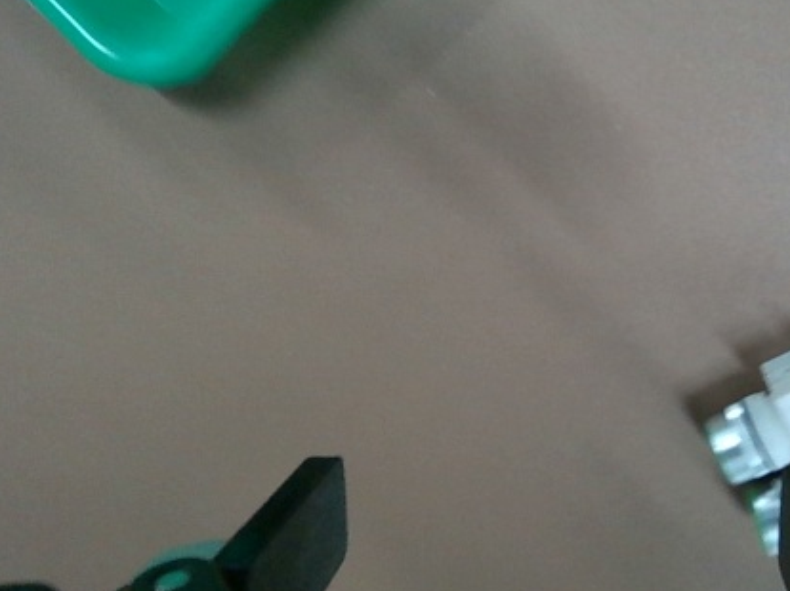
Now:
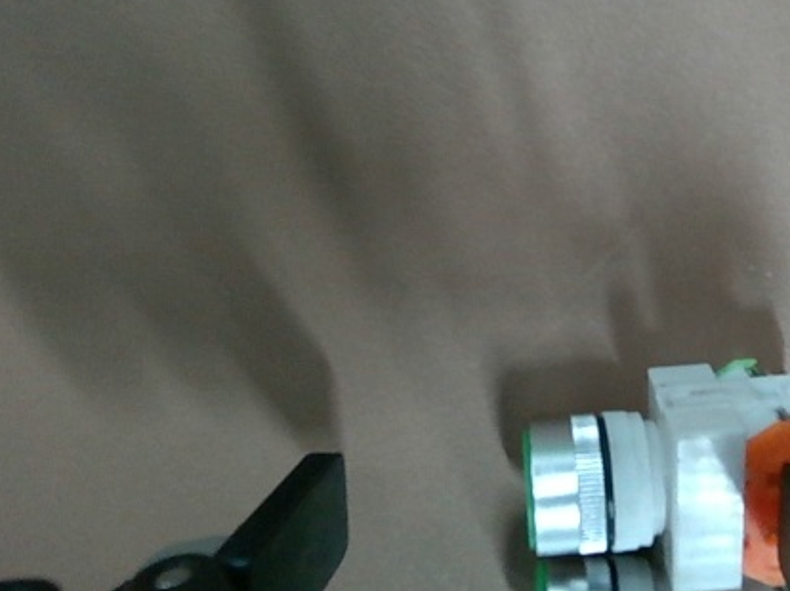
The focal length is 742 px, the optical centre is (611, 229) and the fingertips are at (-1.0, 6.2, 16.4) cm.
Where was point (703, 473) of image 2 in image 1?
out of view
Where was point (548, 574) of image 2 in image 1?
[747, 493]
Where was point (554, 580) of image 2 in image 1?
[758, 495]
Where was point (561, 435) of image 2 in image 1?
[721, 419]
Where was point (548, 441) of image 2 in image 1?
[716, 424]
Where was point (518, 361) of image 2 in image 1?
[688, 388]
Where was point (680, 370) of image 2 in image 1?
[778, 359]
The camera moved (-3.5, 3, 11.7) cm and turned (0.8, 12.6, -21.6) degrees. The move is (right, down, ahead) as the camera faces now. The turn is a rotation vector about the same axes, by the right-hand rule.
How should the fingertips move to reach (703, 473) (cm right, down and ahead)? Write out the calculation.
In image 1: out of view, so can't triangulate
Depth ≈ 13.8 cm
Right of the camera = (x - centre x) · depth / focal length = (703 - 611) · 13.8 / 742 = 1.7 cm
Down from the camera = (y - centre y) · depth / focal length = (473 - 229) · 13.8 / 742 = 4.5 cm
From the fingertips = (right, down, depth) - fingertips = (1.7, 4.5, 13.8) - (-1.0, 6.2, 16.4) = (2.7, -1.7, -2.6) cm
If I closed now, would that point be between the fingertips? no
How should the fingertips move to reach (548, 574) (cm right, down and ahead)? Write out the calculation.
In image 1: (747, 493)
Lens distortion: small
Corrected for the turn = (747, 493) rotated by (-0.8, -12.6, 21.6) degrees = (478, 505)
Disparity in x = 478 - 548 = -70 px
Pixels from centre = 478 - 611 = -133 px
Depth = (focal length · move right - pixels from centre · move ahead) / disparity = (742 · (-3.5) - (-133) · 11.7) / (-70) = (-2597 - (-1556.1)) / (-70) = -1040.9 / (-70) = 14.9 cm
Right of the camera = (x - centre x) · depth / focal length = (548 - 611) · 14.9 / 742 = -1.3 cm
Down from the camera = (y - centre y) · depth / focal length = (574 - 229) · 14.9 / 742 = 6.9 cm
From the fingertips = (right, down, depth) - fingertips = (-1.3, 6.9, 14.9) - (-1.0, 6.2, 16.4) = (-0.3, 0.7, -1.5) cm
If I closed now, would that point be between the fingertips? yes
